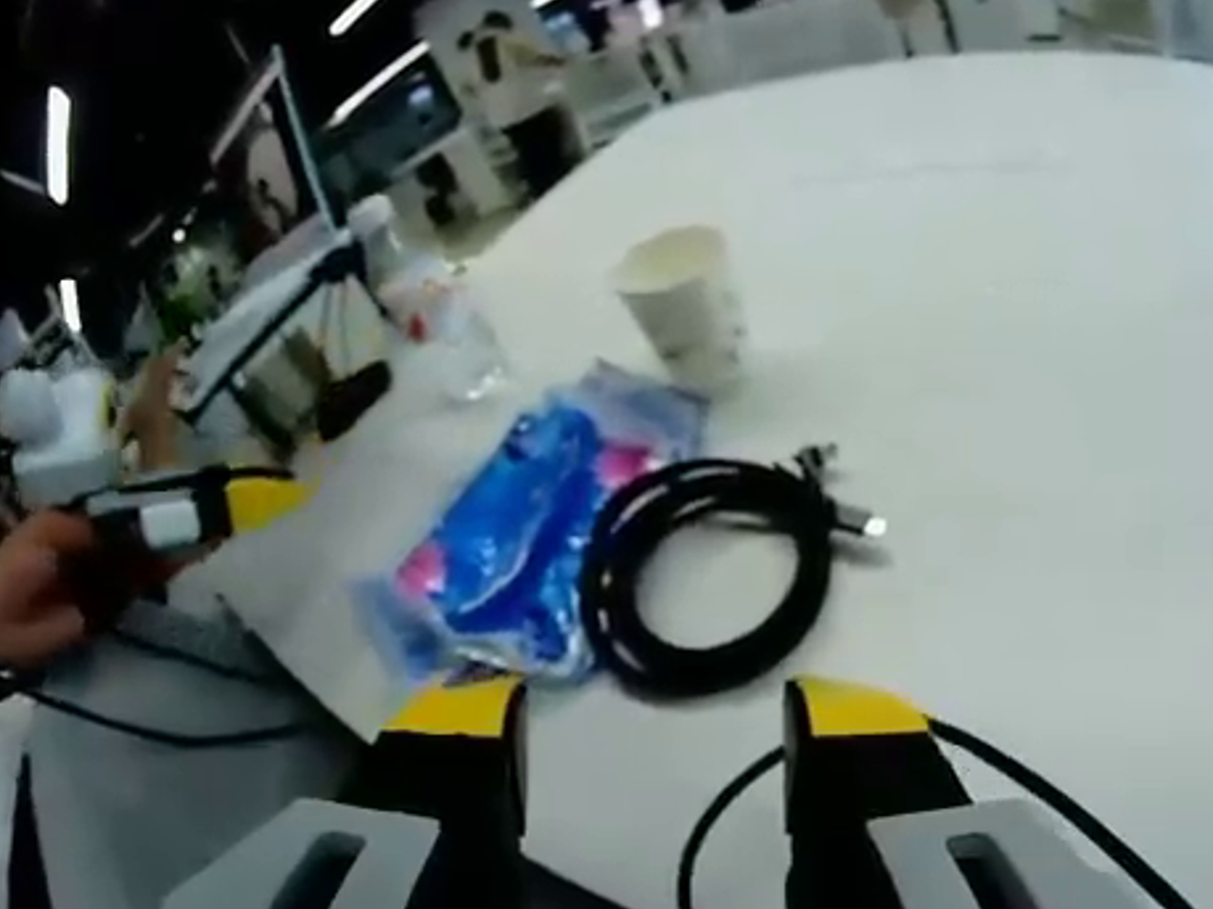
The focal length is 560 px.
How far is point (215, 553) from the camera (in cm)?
46.2
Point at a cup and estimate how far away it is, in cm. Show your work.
Position in the image: (672, 278)
Edge pixels: (640, 324), (737, 300)
Span in the image = √((737 - 640)² + (324 - 300)²) = 100 px
True span ≈ 5.1 cm
Depth = focal length · true span / span in the image = 560 · 5.1 / 100 = 28.6 cm
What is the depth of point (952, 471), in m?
0.214
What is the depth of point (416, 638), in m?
0.250
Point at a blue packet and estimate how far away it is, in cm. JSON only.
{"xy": [484, 593], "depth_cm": 22.5}
